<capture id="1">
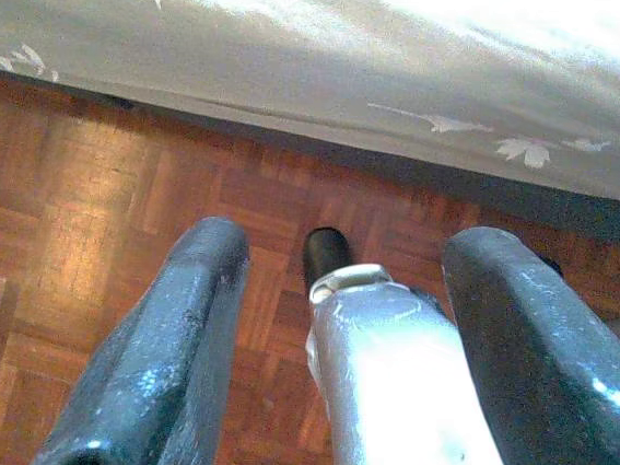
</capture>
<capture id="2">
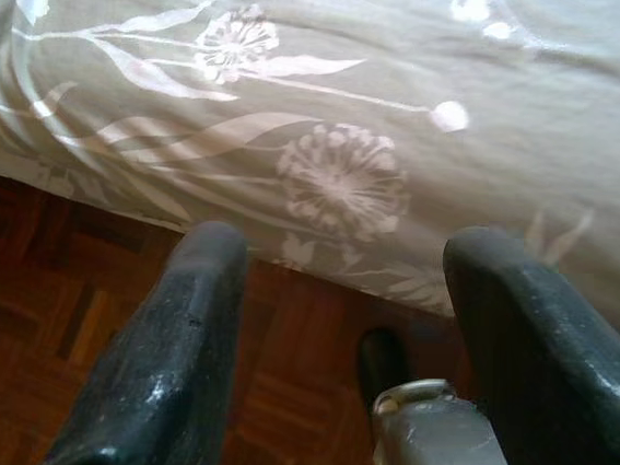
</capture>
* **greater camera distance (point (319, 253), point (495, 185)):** point (319, 253)
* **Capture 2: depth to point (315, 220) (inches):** 11.6
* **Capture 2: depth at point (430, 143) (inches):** 10.1
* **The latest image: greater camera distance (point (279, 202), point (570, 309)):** point (279, 202)
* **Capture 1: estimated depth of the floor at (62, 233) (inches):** 28.1
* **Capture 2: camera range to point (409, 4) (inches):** 10.6
